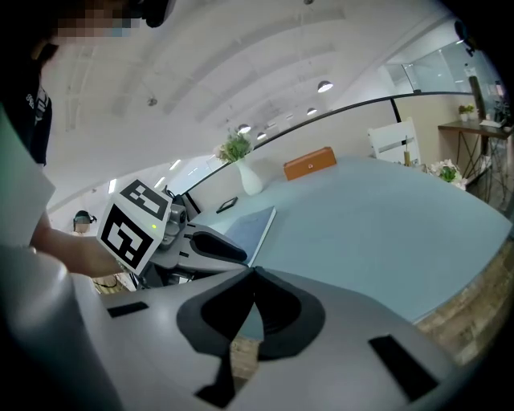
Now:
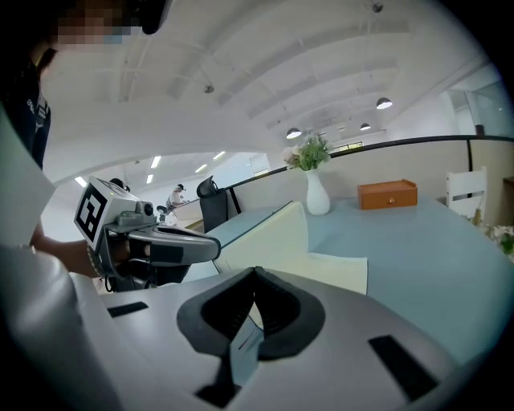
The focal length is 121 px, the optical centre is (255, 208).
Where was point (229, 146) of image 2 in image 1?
[182, 153]
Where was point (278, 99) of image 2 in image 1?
[223, 98]
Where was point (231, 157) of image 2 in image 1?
[188, 164]
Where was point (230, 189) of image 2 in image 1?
[186, 193]
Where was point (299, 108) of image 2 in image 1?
[246, 104]
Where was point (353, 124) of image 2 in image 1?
[300, 111]
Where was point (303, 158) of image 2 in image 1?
[229, 152]
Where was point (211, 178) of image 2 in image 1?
[166, 188]
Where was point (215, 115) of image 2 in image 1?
[163, 125]
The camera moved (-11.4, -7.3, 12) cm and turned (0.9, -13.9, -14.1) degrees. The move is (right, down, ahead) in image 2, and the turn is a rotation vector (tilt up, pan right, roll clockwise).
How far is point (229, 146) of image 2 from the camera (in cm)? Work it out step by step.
In image 1: (182, 153)
Lens distortion: too large to triangulate
Depth ≈ 310.8 cm
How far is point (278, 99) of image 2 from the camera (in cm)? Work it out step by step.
In image 1: (223, 98)
Lens distortion: too large to triangulate
Depth ≈ 300.4 cm
